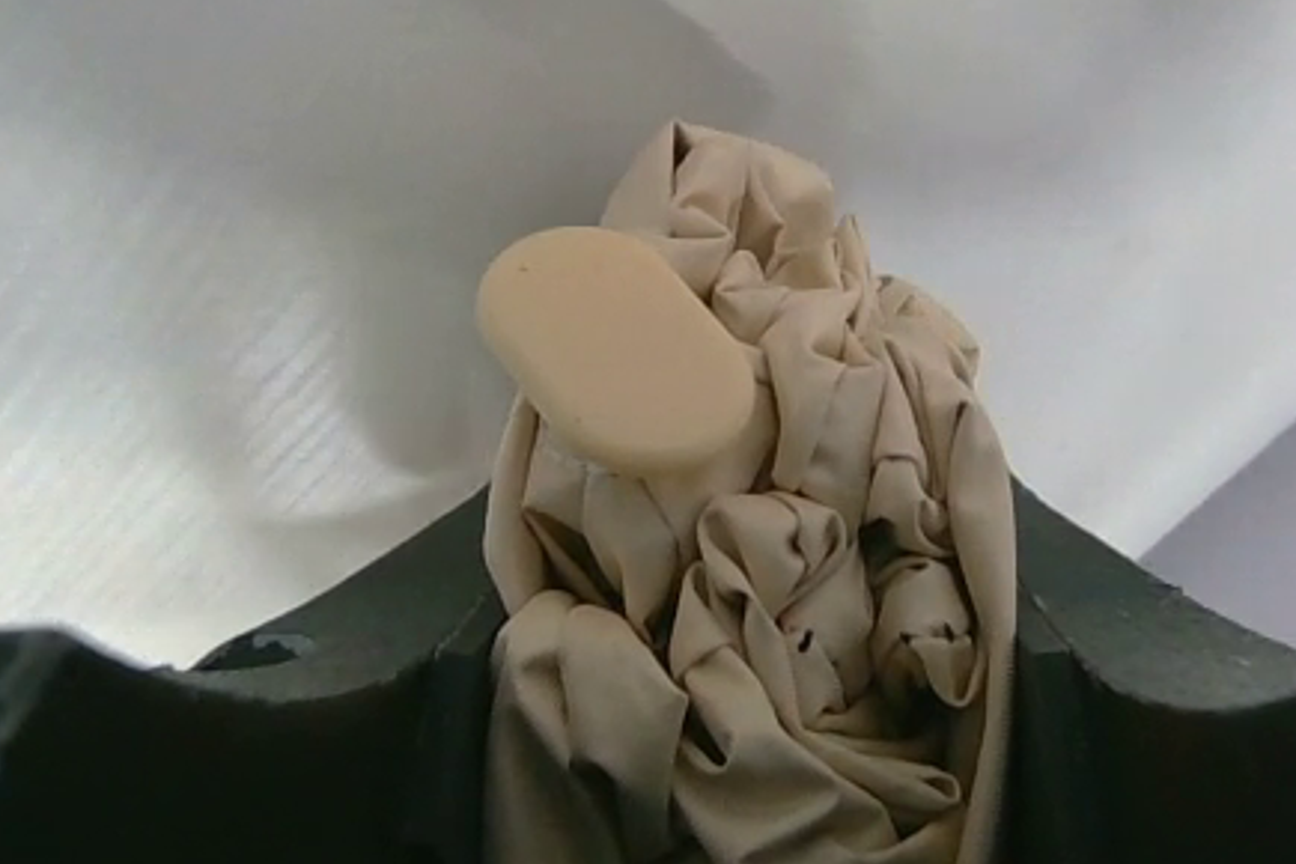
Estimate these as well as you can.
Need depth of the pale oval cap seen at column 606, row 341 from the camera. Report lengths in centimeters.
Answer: 8.9 cm
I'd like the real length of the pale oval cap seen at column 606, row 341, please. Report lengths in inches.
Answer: 0.9 in
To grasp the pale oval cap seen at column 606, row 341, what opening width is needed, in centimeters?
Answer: 1.5 cm
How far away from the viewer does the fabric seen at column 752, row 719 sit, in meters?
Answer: 0.082 m
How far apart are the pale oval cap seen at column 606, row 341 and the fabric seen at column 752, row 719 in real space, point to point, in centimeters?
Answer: 2.9 cm
